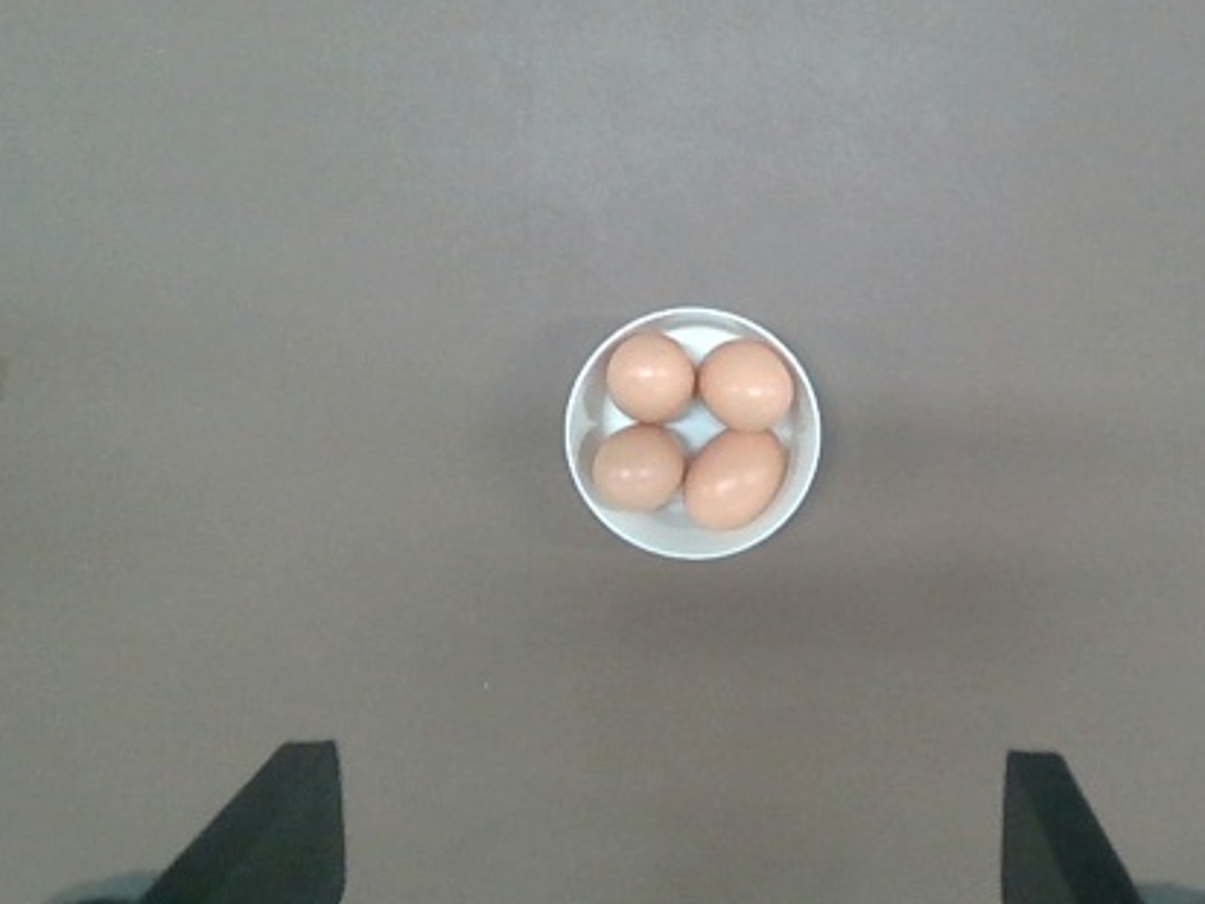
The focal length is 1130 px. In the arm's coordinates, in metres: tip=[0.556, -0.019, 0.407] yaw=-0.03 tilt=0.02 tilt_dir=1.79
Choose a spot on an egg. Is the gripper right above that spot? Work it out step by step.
Egg: pixel (733, 479)
Spot straight below the gripper: (730, 421)
Error right in the image ~ 0.001 m
Error up in the image ~ -0.028 m
Image right, in the arm's axes = (cos(yaw), sin(yaw)) = (cos(-0.03), sin(-0.03)) = (1.000, -0.030)
Image up, in the arm's axes = (-sin(yaw), cos(yaw)) = (0.030, 1.000)
Move = error right * image right + error up * image up = 0.001 * (1.000, -0.030) + (-0.028) * (0.030, 1.000) = (0.000, -0.028) m
Goal = tip + move = (0.556, -0.019) + (0.000, -0.028) = (0.556, -0.047) m
Length of the move = sqrt(0.000**2 + (-0.028)**2) = 0.028 m
Lined up (within 0.02 m)? 0.028 >= 0.02, so no
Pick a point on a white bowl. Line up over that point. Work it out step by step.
White bowl: pixel (663, 532)
Spot straight below the gripper: (730, 421)
Error right in the image ~ -0.032 m
Error up in the image ~ -0.053 m
Image right, in the arm's axes = (cos(yaw), sin(yaw)) = (cos(-0.03), sin(-0.03)) = (1.000, -0.030)
Image up, in the arm's axes = (-sin(yaw), cos(yaw)) = (0.030, 1.000)
Move = error right * image right + error up * image up = -0.032 * (1.000, -0.030) + (-0.053) * (0.030, 1.000) = (-0.034, -0.052) m
Goal = tip + move = (0.556, -0.019) + (-0.034, -0.052) = (0.522, -0.071) m
Length of the move = sqrt((-0.034)**2 + (-0.052)**2) = 0.062 m
Lined up before the move (within 0.02 m)? 0.062 >= 0.02, so no
